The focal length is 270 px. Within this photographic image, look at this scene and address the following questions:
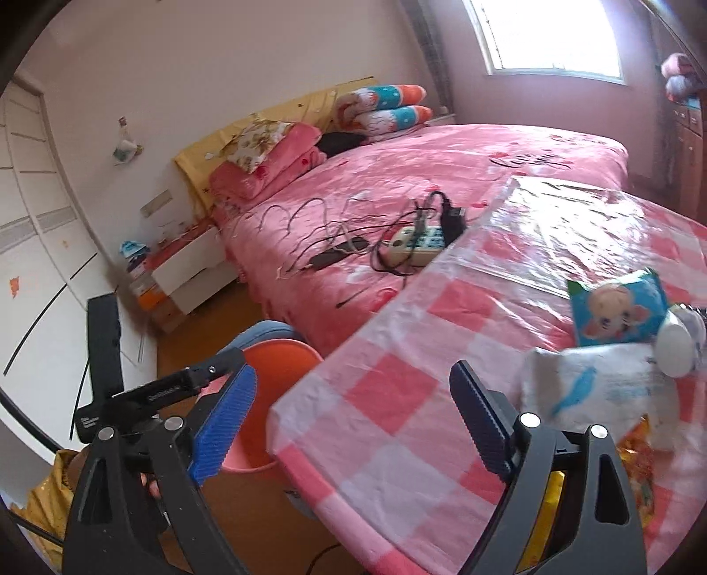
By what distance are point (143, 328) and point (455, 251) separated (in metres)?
2.02

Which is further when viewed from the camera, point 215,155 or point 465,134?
point 215,155

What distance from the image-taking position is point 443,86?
217.0 cm

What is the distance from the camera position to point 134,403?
0.428 ft

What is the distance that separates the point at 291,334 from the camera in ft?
1.71

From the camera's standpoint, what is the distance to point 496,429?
69mm

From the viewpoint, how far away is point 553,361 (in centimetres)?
14.4

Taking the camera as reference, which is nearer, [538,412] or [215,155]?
[538,412]

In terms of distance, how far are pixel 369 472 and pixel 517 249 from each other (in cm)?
27.5

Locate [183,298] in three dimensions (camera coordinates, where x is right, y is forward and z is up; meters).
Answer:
(-1.121, 1.518, -0.038)

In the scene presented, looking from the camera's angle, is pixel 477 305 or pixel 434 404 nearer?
pixel 434 404

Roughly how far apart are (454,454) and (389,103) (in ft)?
7.05

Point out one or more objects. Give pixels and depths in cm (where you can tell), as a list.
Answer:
- blue bird (587,389)
- blue cartoon packet (618,309)
- bin (274,358): 40.3 cm
- white nightstand (190,274): 145.2 cm
- white bottle (676,345)
- pink checked tablecloth (389,389): 20.2 cm

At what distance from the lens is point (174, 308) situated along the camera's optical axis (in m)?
1.57

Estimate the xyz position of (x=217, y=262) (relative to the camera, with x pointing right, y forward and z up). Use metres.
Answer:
(-0.863, 1.533, 0.186)

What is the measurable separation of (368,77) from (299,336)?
2.59m

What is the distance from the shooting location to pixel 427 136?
1.49 m

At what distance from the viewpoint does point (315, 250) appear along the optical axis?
0.66 meters
